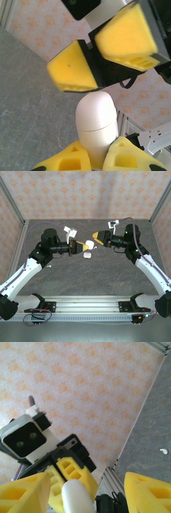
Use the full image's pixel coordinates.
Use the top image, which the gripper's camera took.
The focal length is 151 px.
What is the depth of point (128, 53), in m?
0.093
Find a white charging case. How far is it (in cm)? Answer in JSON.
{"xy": [96, 114], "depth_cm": 7.8}
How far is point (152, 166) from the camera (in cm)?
6.0
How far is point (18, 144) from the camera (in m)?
0.399
